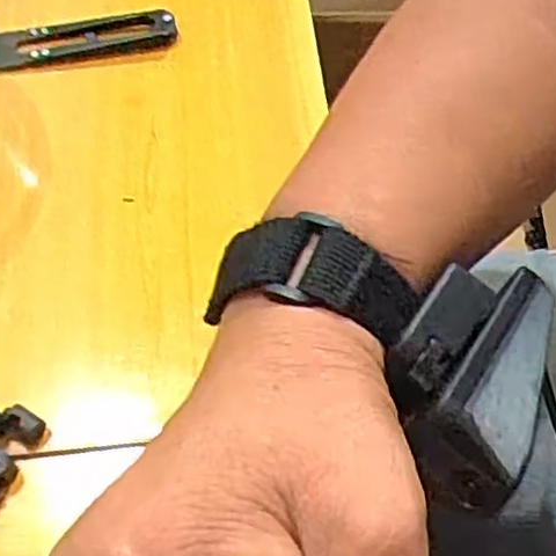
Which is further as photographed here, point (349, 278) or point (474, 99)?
point (474, 99)

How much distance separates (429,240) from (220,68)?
0.618 feet

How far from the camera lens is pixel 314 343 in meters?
0.188

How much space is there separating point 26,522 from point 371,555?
152mm

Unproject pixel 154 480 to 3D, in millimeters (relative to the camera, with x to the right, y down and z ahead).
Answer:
(-24, 40, 162)

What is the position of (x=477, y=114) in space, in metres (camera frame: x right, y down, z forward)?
(0.060, -0.049, 0.233)

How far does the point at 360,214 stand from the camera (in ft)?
0.692

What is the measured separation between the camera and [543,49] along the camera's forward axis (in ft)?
0.789

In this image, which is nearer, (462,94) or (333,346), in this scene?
(333,346)

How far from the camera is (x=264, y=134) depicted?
0.359 metres

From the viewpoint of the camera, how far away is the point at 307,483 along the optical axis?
0.161 meters

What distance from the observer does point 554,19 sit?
0.243 metres

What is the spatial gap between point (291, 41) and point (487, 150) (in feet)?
0.562

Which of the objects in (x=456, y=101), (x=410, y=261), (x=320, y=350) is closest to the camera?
(x=320, y=350)

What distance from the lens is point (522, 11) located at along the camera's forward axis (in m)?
0.241

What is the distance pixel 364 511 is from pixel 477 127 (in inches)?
4.90

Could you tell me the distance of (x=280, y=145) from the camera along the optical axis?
356 millimetres

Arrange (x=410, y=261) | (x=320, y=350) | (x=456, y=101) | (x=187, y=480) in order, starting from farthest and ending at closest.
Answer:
(x=456, y=101), (x=410, y=261), (x=320, y=350), (x=187, y=480)

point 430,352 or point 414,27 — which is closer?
point 430,352

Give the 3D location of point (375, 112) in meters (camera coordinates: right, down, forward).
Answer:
(0.029, -0.050, 0.236)

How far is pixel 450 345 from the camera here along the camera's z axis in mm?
198

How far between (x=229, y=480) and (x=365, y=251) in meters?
0.073

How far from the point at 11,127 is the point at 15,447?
0.146 m
